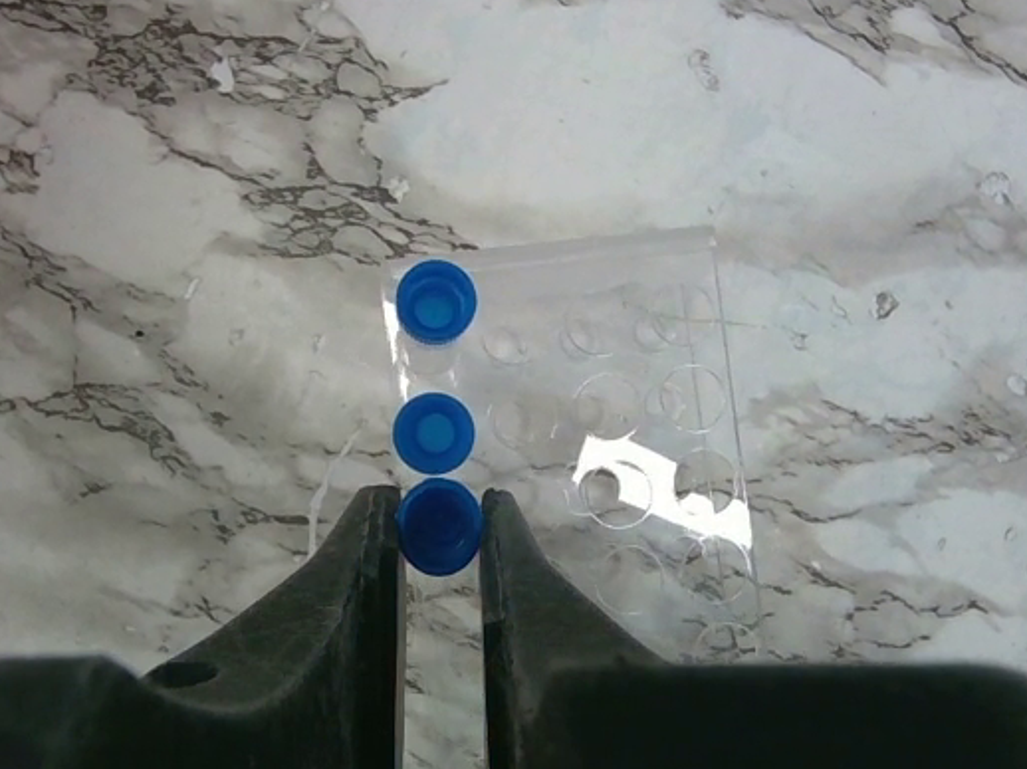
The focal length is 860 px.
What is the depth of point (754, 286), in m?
0.226
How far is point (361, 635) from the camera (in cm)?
8.6
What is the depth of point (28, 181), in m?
0.222
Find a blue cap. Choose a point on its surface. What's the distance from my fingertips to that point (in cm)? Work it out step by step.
Where the fingertips would meet: at (443, 509), depth ≈ 14.9 cm
Blue cap: at (437, 508), depth ≈ 13.1 cm
Ahead = object depth - fingertip depth = 13.1 - 14.9 = -1.8 cm
Right of the fingertips ≈ 0.0 cm
Down from the fingertips ≈ -0.2 cm
Distance = sqrt(ahead^2 + right^2 + down^2) = sqrt((-1.8)^2 + 0.0^2 + (-0.2)^2) = 1.8 cm
